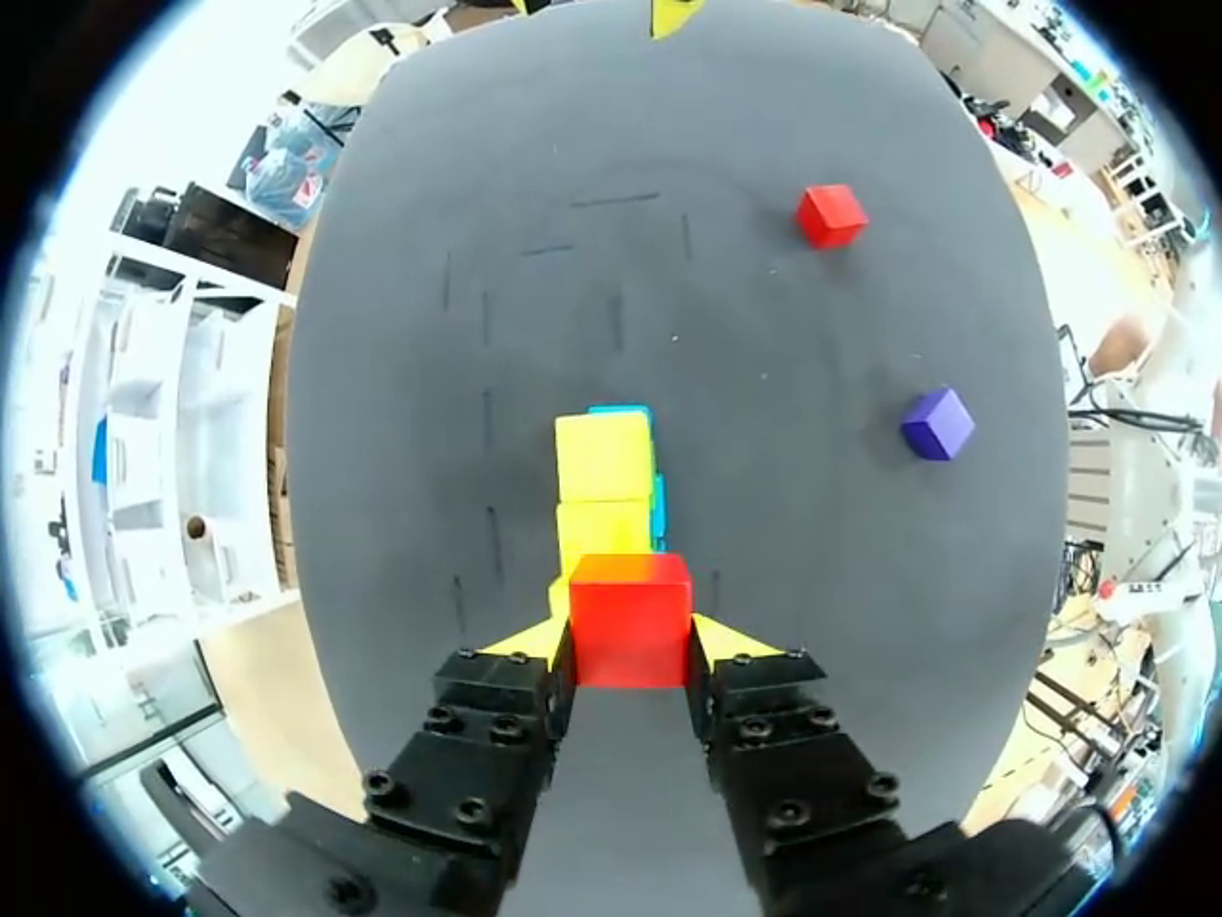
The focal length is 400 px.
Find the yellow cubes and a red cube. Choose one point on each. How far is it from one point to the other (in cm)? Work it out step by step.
Yellow cubes: at (606, 463), depth ≈ 13.7 cm
Red cube: at (631, 614), depth ≈ 10.4 cm
Offset in the image plane ≈ 4.2 cm
Depth offset = 13.7 − 10.4 = 3.3 cm
Total distance = √(offset in the image plane² + depth offset²) = √(4.2² + 3.3²) = 5.3 cm
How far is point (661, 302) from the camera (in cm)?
22.2
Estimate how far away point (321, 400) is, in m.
0.25
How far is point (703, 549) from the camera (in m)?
0.22
